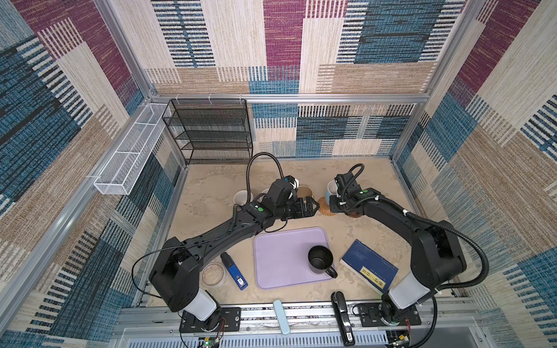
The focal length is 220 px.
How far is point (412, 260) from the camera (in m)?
0.50
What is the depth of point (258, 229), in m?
0.58
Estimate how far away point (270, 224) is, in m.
0.62
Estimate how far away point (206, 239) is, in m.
0.48
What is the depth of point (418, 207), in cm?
106.5
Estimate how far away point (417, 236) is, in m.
0.47
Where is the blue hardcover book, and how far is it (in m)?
(363, 262), 0.859 m
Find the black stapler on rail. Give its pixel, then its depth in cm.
(337, 297), 74.3 cm
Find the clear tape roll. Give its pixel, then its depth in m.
(213, 273), 0.850 m
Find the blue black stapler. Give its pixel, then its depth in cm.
(240, 277), 80.0 cm
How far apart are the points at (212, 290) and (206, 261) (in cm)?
42.9
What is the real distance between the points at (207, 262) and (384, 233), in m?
0.77
